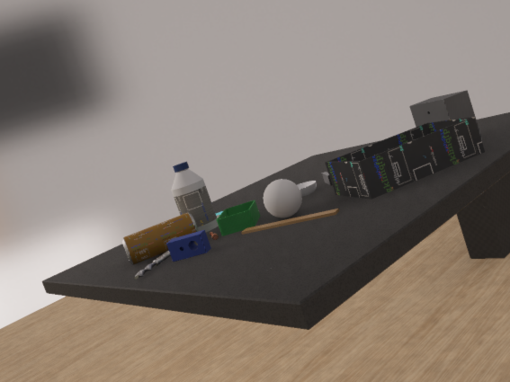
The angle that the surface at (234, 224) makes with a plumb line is 0 degrees.
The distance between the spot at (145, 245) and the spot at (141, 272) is 103 millimeters.
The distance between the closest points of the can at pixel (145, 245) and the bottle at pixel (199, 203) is 12 millimeters.
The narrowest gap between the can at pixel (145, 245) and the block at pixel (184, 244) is 62 millimeters.
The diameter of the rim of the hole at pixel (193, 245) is 17 millimeters.
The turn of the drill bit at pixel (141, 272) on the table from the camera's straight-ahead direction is 24 degrees.
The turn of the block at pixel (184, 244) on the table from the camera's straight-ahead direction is 73 degrees.
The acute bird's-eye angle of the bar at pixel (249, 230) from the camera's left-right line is 28 degrees.
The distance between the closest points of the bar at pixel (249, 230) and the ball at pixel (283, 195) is 13 millimeters.
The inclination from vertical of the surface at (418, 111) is 0 degrees.
